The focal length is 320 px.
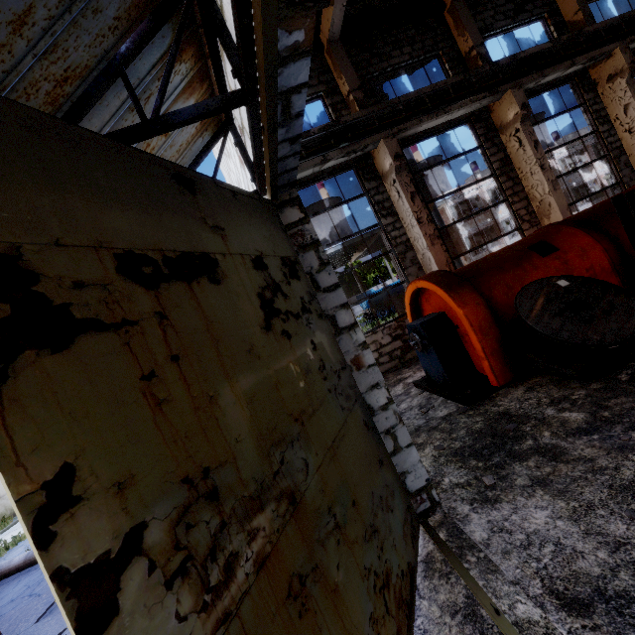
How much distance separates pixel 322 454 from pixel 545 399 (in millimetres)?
4135

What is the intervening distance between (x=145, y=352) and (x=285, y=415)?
1.02 metres

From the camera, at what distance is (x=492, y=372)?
17.9ft

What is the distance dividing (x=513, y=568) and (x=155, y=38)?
481 cm

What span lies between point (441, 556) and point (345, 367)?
195cm

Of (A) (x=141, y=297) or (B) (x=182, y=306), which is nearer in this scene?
(A) (x=141, y=297)

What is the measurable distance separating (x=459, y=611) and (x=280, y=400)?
2224 millimetres

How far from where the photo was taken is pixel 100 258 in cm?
140

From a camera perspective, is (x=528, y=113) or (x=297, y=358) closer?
(x=297, y=358)

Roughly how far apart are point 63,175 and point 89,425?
110 centimetres

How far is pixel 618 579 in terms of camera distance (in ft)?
7.11

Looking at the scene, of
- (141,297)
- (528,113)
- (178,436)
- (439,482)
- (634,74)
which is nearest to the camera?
(178,436)

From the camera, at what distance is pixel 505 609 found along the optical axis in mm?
2311

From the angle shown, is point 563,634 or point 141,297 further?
point 563,634

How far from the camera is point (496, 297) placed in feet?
19.1

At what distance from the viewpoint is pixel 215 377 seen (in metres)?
1.71

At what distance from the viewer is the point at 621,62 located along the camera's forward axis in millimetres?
10641

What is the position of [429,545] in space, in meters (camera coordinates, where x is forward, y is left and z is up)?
(3.15, -1.11, -2.26)

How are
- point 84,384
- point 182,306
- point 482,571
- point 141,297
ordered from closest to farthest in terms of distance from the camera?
point 84,384 < point 141,297 < point 182,306 < point 482,571

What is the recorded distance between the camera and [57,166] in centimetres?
139

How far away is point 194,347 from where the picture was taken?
5.46 feet

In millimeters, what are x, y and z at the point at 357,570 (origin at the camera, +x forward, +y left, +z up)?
(2119, -268, -1685)

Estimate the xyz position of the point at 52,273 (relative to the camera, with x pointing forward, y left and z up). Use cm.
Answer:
(120, 100, 17)
